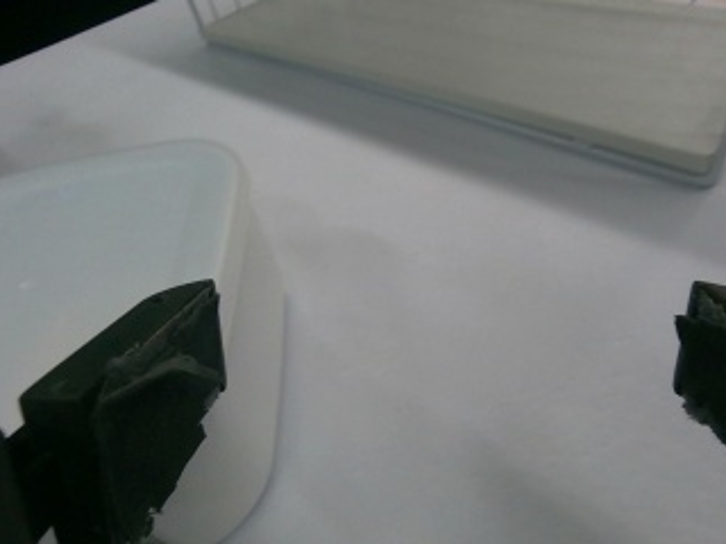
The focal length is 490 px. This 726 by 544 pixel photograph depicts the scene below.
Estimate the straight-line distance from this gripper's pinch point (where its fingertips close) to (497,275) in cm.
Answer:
9.2

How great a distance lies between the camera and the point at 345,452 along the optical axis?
159mm

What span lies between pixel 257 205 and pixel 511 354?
6.02 inches

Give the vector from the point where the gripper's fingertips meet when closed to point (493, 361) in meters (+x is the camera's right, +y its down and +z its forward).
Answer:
(0.027, 0.025, 0.058)

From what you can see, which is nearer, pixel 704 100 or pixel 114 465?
pixel 114 465

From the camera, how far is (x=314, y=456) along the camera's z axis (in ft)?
0.525

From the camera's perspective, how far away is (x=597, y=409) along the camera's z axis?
150mm

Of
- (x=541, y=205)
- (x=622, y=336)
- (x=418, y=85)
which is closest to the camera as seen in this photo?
(x=622, y=336)

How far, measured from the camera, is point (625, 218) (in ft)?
0.662

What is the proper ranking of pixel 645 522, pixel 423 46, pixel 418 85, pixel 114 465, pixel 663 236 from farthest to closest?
pixel 423 46
pixel 418 85
pixel 663 236
pixel 645 522
pixel 114 465

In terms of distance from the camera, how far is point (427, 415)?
16.1 centimetres

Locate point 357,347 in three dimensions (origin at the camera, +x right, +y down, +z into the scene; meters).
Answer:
(-0.002, 0.028, 0.185)

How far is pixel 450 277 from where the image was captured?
20.0 cm

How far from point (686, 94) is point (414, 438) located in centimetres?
21.3

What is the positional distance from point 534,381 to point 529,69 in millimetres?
189

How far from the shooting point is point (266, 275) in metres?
0.222

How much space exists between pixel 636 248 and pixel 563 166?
0.061 m

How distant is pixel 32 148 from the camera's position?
34.8 centimetres

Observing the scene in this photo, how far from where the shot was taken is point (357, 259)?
8.55 inches

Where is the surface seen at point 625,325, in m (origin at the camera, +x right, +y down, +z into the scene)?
(0.093, 0.019, 0.168)

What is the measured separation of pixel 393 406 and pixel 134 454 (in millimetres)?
109

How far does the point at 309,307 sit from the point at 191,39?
13.60 inches

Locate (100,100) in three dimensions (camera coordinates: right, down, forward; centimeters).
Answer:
(-19.5, -12.8, 38.5)

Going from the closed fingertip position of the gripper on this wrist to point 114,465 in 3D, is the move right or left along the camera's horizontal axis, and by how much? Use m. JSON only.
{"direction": "left", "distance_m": 0.049}

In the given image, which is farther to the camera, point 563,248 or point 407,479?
point 563,248

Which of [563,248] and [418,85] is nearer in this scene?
[563,248]

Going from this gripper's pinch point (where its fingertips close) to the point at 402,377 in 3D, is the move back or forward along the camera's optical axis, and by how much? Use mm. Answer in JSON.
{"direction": "forward", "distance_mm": 62}
